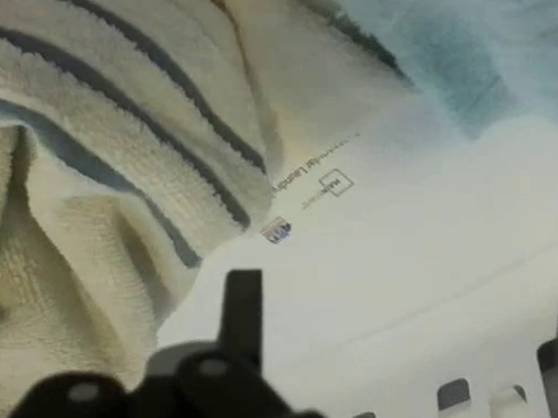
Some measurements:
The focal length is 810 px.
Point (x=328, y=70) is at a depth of 315 millimetres.
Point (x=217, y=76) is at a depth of 290 millimetres.
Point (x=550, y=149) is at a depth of 348 millimetres.
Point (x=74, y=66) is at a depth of 254 millimetres.
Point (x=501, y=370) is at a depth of 398 millimetres.
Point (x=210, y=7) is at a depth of 294 millimetres.
